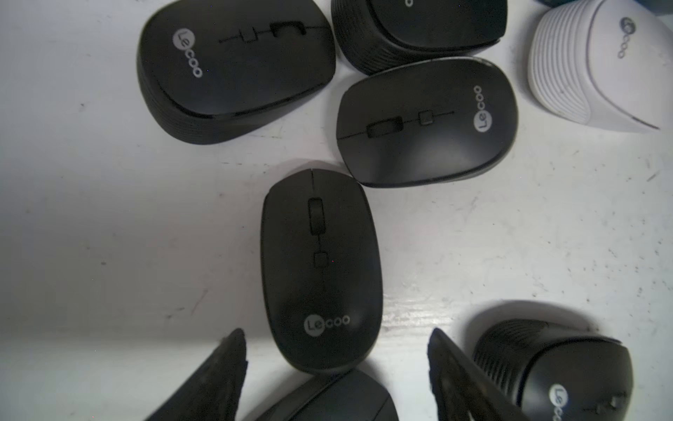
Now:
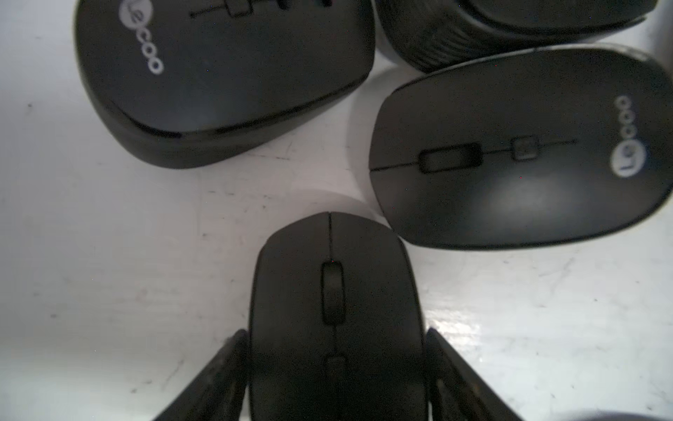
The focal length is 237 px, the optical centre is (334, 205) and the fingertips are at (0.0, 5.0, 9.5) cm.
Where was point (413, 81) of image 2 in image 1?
[361, 80]
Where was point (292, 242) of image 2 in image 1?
[287, 189]
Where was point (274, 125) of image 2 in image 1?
[273, 110]
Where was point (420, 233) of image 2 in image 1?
[371, 177]
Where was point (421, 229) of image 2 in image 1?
[371, 174]
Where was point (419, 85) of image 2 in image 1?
[365, 83]
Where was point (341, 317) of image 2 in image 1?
[323, 230]
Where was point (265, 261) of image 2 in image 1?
[269, 203]
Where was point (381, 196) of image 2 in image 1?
[345, 155]
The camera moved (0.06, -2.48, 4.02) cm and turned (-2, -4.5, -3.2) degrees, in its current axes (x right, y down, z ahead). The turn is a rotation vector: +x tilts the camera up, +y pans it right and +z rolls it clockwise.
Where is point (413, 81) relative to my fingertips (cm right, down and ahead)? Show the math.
In image 1: (361, 80)
Lens distortion: small
Corrected for the turn = (361, 80) rotated by (2, 4.5, 3.2) degrees = (388, 70)
Disparity in x = 388 - 413 = -25 px
Pixels from centre = 388 - 334 = 54 px
Depth = (focal length * move right - pixels from centre * move ahead) / disparity = (237 * 0.06 - 54 * 4.02) / (-25) = (14.22 - 217.08) / (-25) = -202.86 / (-25) = 8.1 cm
Right of the camera ~ 2.7 cm
Down from the camera ~ -4.0 cm
Offset = (right, down, depth) - fingertips = (2.7, -4.0, 8.1) - (0.0, 5.0, 9.5) = (2.7, -9.0, -1.4) cm
Between the fingers? no
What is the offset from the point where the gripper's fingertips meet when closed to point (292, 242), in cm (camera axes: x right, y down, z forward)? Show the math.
In image 1: (287, 189)
Lens distortion: small
Corrected for the turn = (287, 189) rotated by (2, 4.5, 3.2) degrees = (307, 179)
Disparity in y = 179 - 242 = -63 px
Pixels from centre = 179 - 205 = -26 px
Depth = (focal length * move down - pixels from centre * move ahead) / disparity = (237 * (-2.48) - (-26) * 4.02) / (-63) = (-587.76 - (-104.52)) / (-63) = -483.24 / (-63) = 7.7 cm
Right of the camera = (x - centre x) * depth / focal length = (292 - 334) * 7.7 / 237 = -1.4 cm
Down from the camera = (y - centre y) * depth / focal length = (242 - 205) * 7.7 / 237 = 1.2 cm
Offset = (right, down, depth) - fingertips = (-1.4, 1.2, 7.7) - (0.0, 5.0, 9.5) = (-1.4, -3.8, -1.8) cm
Between the fingers? no
